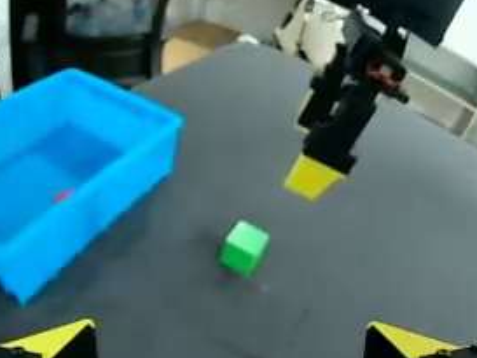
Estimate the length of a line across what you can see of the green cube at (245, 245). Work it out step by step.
Actual size ~ 4.4 cm
Opposite edges: (232, 269), (256, 227)
Size in the image = sqrt((256 - 232)**2 + (269 - 227)**2) = 48 px
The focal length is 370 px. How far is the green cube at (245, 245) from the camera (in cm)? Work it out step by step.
Depth = focal length * actual size / size in the image = 370 * 4.4 / 48 = 33.9 cm
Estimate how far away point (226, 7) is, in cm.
307.4
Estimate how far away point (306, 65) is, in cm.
80.5
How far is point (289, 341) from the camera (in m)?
0.28
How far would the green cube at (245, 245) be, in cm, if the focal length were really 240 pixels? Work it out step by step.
Depth = focal length * actual size / size in the image = 240 * 4.4 / 48 = 22.0 cm
